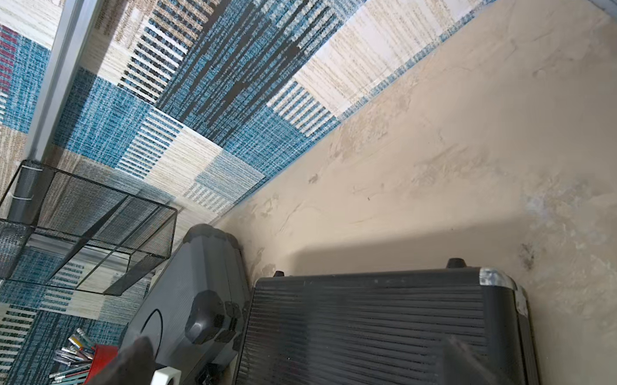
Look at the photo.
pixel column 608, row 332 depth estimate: 8.0 inches
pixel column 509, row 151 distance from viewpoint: 11.5 inches
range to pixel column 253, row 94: 19.6 inches
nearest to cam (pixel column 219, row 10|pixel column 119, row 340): pixel column 219, row 10
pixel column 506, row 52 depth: 13.1 inches
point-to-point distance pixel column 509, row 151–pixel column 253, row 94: 14.7 inches
